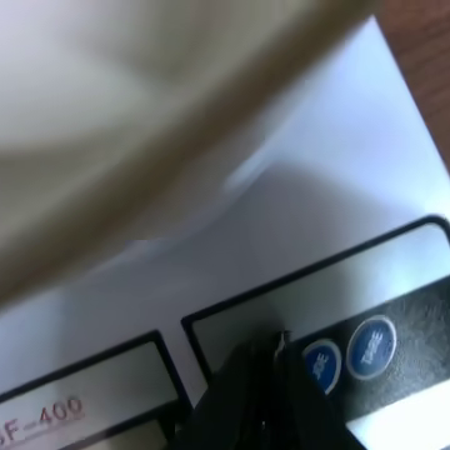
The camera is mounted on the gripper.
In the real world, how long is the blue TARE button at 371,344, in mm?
16 mm.
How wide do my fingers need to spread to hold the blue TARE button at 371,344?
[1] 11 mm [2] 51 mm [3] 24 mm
[1] 11 mm
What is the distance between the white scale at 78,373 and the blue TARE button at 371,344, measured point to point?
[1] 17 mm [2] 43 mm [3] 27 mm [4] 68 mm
[4] 68 mm
